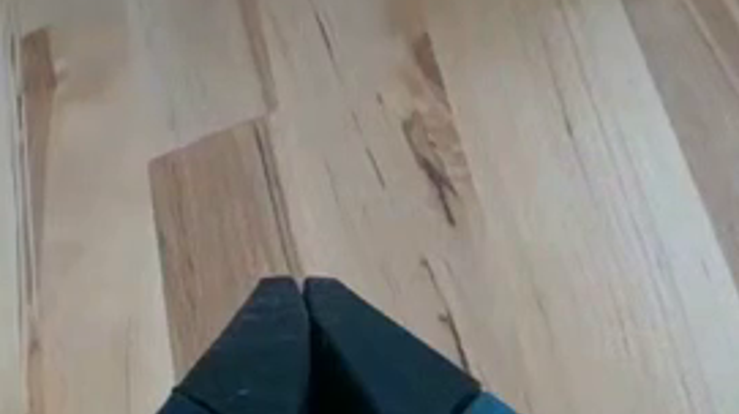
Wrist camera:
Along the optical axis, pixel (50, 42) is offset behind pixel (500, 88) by 6.1cm.
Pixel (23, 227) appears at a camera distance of 26.4cm.
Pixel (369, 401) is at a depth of 7.6cm.
